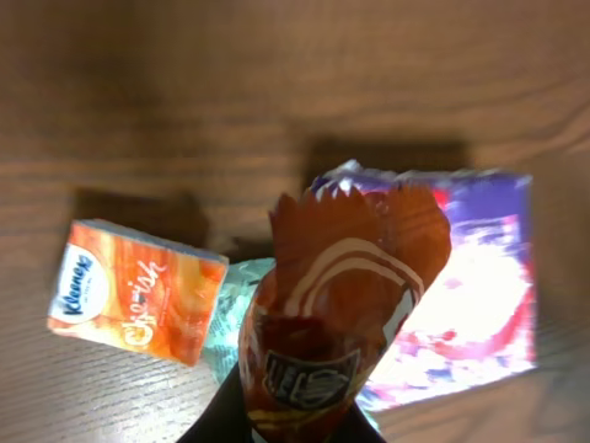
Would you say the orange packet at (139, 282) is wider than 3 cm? Yes.
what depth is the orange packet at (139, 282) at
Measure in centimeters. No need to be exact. 18
